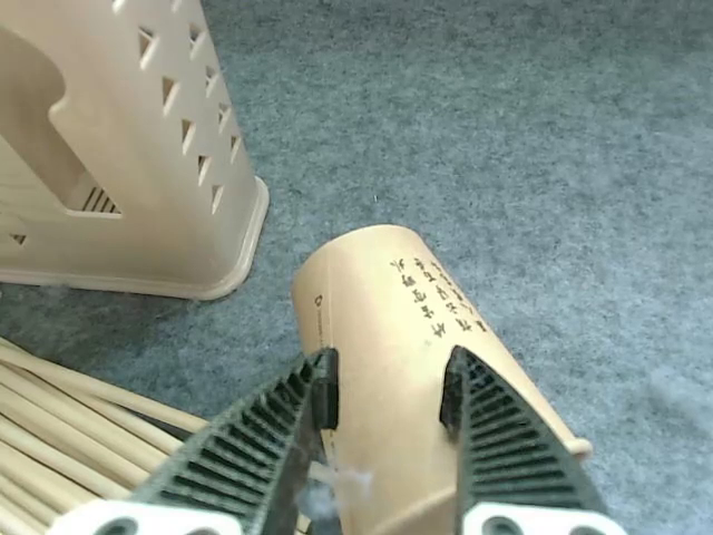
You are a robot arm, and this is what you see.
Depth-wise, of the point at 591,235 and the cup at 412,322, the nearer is the cup at 412,322.
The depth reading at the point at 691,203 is 23.9 cm.
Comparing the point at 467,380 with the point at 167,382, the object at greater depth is the point at 167,382.
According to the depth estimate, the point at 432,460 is 11.2 cm from the camera.
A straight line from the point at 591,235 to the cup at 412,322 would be 12.9 cm long.
